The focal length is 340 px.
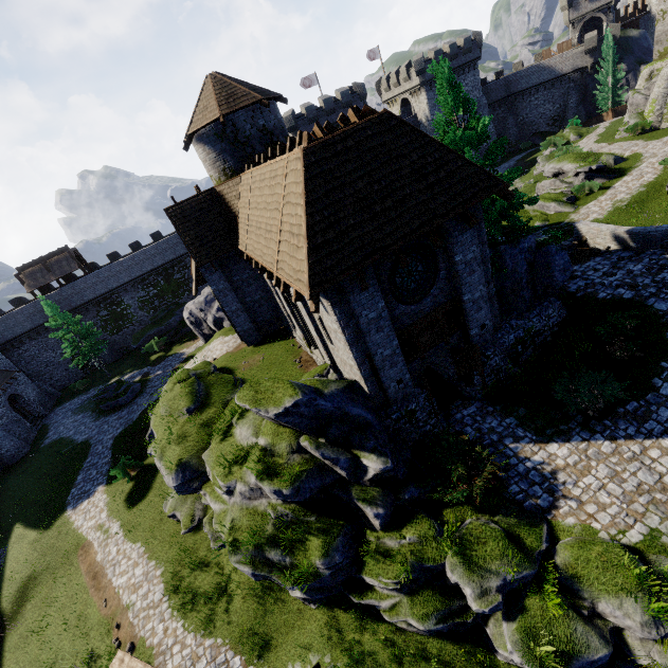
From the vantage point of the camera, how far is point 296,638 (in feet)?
37.8

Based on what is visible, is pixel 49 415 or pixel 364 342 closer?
pixel 364 342

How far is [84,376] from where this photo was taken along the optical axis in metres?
44.7

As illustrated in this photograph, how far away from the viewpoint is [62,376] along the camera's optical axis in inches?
1719

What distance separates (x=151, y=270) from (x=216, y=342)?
24722 millimetres

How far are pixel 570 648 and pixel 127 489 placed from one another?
22.8m

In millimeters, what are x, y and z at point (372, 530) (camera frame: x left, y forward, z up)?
(-1188, 10647, -6193)

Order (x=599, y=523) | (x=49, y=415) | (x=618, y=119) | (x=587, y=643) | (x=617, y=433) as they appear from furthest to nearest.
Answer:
(x=618, y=119)
(x=49, y=415)
(x=617, y=433)
(x=599, y=523)
(x=587, y=643)

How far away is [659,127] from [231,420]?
41.5 m

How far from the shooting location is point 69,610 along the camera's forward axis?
16940 mm

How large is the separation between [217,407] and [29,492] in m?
20.6

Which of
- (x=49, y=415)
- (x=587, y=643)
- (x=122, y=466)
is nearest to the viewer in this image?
(x=587, y=643)

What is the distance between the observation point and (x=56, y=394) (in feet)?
133

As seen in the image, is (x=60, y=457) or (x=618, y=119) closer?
(x=60, y=457)

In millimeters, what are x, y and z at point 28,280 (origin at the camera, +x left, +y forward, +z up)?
(35715, 39527, 6300)

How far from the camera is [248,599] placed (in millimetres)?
12620

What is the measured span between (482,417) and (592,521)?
4.29 metres

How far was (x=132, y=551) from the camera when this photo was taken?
17.1 meters

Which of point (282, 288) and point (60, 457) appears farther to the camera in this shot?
point (60, 457)

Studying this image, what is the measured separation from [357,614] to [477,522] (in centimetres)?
524

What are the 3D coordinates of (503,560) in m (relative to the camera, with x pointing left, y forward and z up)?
(-4.50, 9.00, -6.03)

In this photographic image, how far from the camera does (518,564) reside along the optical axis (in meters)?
8.91

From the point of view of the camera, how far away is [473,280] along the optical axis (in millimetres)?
11516
